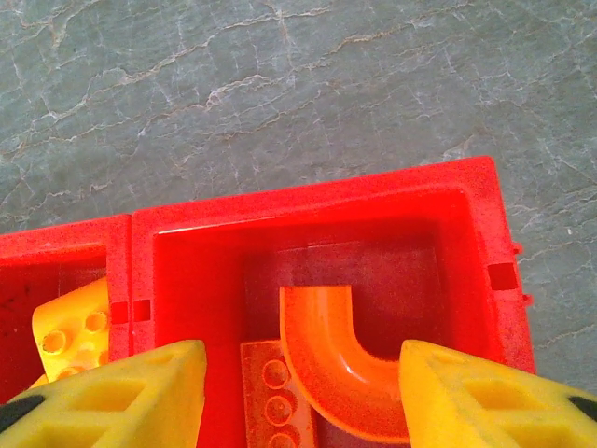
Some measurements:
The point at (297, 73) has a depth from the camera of 0.21 m.
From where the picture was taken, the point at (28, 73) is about 0.26 m away.
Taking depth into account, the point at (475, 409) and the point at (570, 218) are 0.15 m apart.
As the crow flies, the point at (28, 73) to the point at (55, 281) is 0.16 m.
